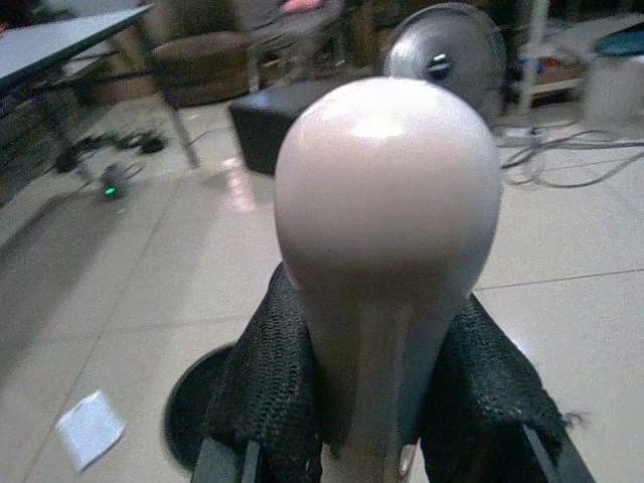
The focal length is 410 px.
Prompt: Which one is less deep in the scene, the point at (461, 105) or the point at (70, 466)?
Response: The point at (461, 105).

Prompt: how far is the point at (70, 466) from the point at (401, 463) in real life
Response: Roughly 1018 millimetres.

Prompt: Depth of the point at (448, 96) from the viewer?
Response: Roughly 62 millimetres.

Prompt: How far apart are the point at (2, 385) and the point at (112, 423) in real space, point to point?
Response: Roughly 364 millimetres.

